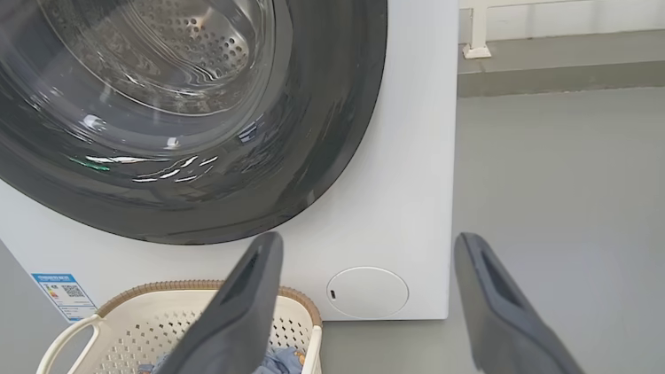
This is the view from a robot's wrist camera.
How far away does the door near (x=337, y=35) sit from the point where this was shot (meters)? Around 0.320 meters.
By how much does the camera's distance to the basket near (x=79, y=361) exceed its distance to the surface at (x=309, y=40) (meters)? Around 0.158 meters.
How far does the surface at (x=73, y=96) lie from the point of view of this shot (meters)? Around 0.447 meters.
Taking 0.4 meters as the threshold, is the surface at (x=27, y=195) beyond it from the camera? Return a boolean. True
